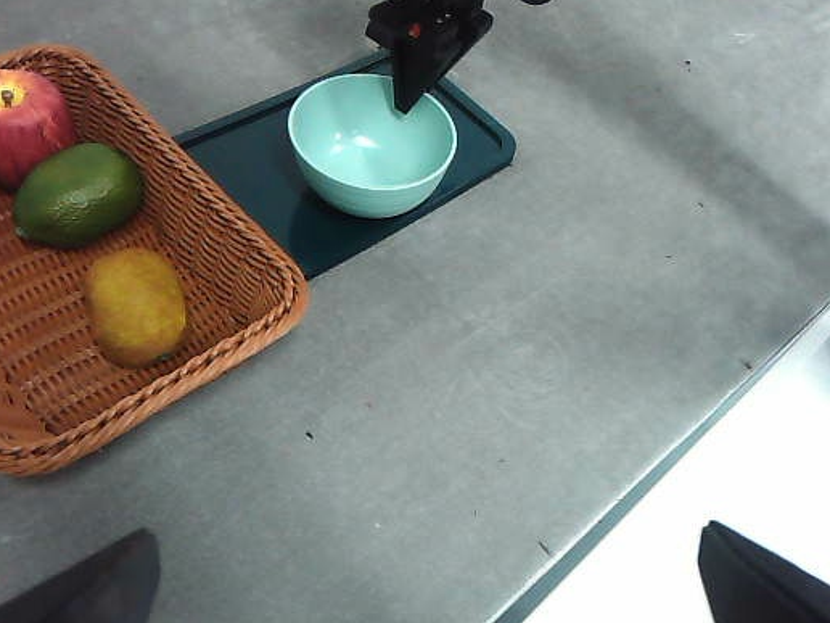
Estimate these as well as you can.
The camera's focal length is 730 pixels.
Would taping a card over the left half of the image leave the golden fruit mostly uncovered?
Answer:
no
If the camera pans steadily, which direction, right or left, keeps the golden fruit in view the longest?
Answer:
left
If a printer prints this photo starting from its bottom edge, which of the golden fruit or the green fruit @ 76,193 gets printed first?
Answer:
the golden fruit
